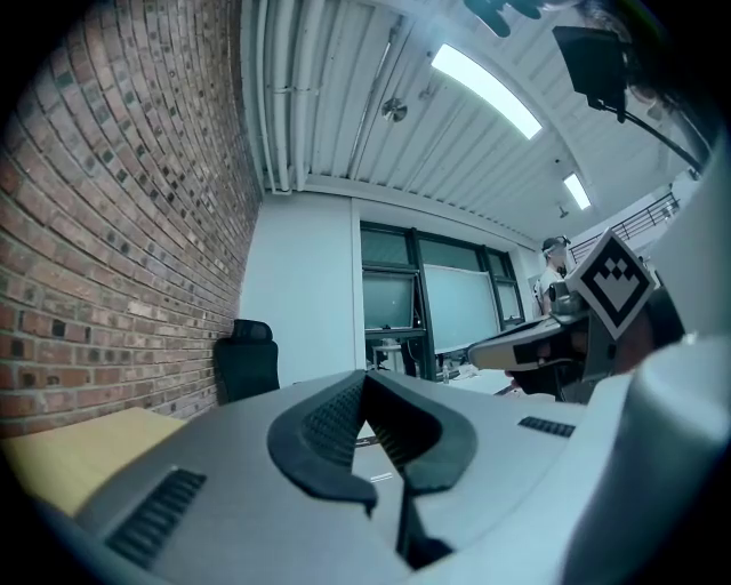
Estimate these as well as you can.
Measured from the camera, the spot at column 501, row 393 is 1.83 m away.
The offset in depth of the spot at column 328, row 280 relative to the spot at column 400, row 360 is -0.41 m.
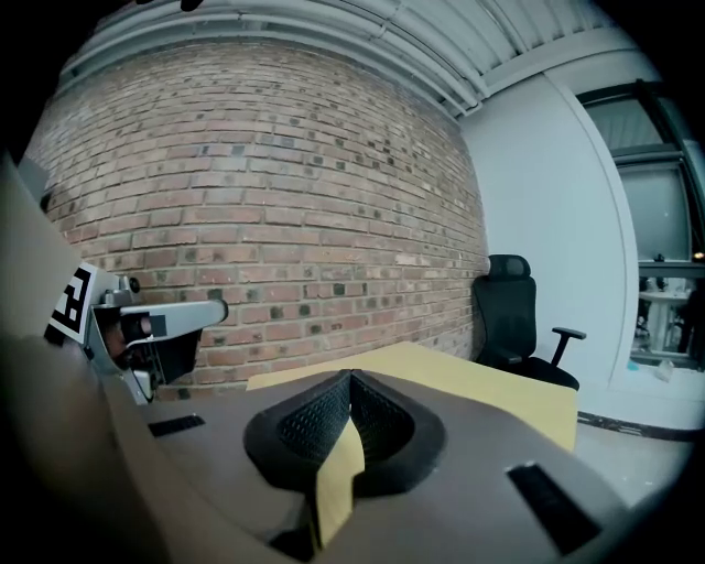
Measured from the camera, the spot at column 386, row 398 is 0.07 m away.
